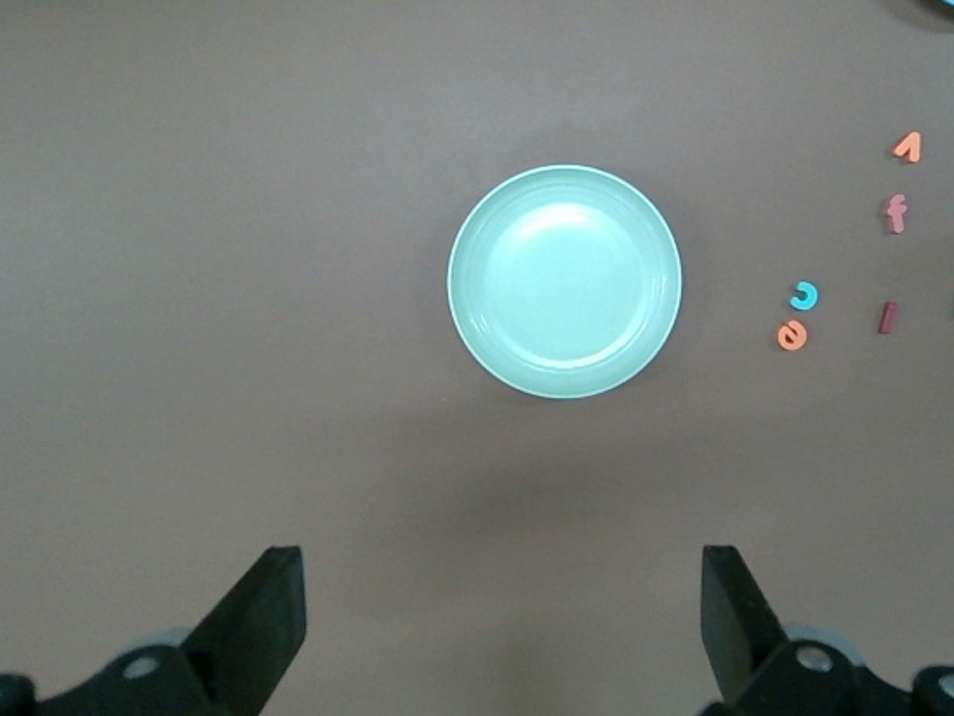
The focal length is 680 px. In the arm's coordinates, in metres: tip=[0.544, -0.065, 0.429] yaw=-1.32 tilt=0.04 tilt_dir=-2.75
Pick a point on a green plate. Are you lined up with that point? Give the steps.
Green plate: pixel (563, 282)
Where the gripper would land: (533, 313)
Offset right in the image ≈ 0.027 m
Offset up in the image ≈ 0.027 m
Image right, in the arm's axes = (cos(yaw), sin(yaw)) = (cos(-1.32), sin(-1.32)) = (0.248, -0.969)
Image up, in the arm's axes = (-sin(yaw), cos(yaw)) = (0.969, 0.248)
Move = offset right × image right + offset up × image up = 0.027 × (0.248, -0.969) + 0.027 × (0.969, 0.248) = (0.033, -0.019) m
Goal = tip + move = (0.544, -0.065) + (0.033, -0.019) = (0.577, -0.084) m
Distance to move = √(0.033² + (-0.019)²) = 0.038 m
Lined up (within 0.02 m)? 0.038 ≥ 0.02, so no
